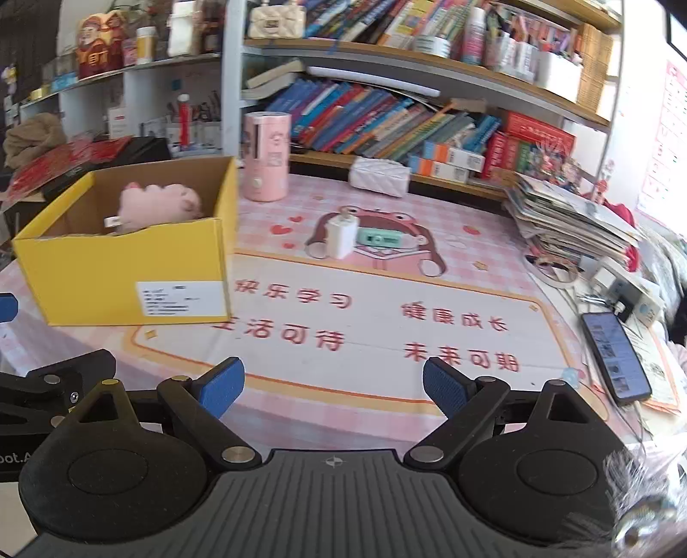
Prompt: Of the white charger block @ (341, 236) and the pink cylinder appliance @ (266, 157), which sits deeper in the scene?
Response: That would be the pink cylinder appliance.

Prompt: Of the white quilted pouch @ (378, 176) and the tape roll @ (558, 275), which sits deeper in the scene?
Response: That would be the white quilted pouch.

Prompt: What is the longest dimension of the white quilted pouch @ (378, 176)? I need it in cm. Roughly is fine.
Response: I'd put the white quilted pouch @ (378, 176) at 13 cm.

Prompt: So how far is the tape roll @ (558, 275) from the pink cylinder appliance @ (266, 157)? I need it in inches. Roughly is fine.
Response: They're about 22 in apart.

